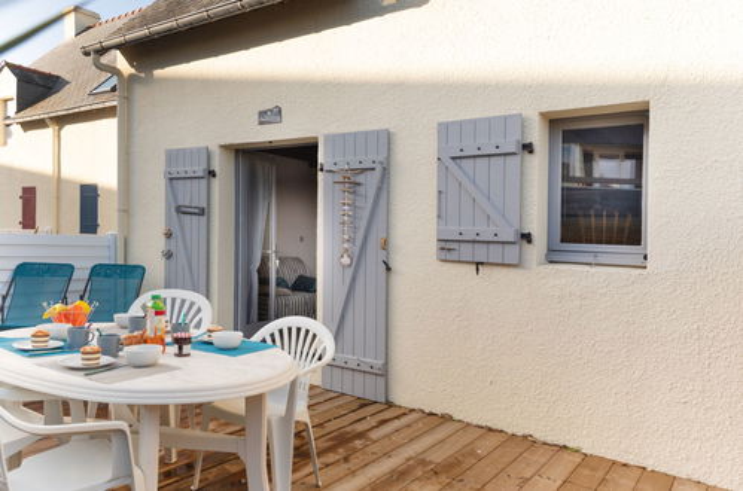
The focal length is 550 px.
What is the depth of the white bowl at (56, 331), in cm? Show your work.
Edge pixels: (41, 325), (68, 329)
Physical size: about 12.9 cm
Size in pixels = sqrt((68 - 41)^2 + (329 - 325)^2) = 27 px
Distance from the camera = focal length * physical size / size in pixels = 550 * 12.9 / 27 = 262.8 cm
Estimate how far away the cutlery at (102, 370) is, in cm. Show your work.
Edge pixels: (84, 375), (122, 364)
Physical size: about 15.1 cm
Size in pixels = sqrt((122 - 84)^2 + (375 - 364)^2) = 40 px
Distance from the camera = focal length * physical size / size in pixels = 550 * 15.1 / 40 = 207.6 cm
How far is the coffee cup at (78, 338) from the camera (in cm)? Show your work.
Edge pixels: (67, 338), (93, 338)
Physical size: about 11.8 cm
Size in pixels = 93 - 67 = 26 px
Distance from the camera = focal length * physical size / size in pixels = 550 * 11.8 / 26 = 249.6 cm
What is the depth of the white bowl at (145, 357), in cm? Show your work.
Edge pixels: (122, 356), (162, 353)
Physical size: about 15.6 cm
Size in pixels = sqrt((162 - 122)^2 + (356 - 353)^2) = 40 px
Distance from the camera = focal length * physical size / size in pixels = 550 * 15.6 / 40 = 214.5 cm
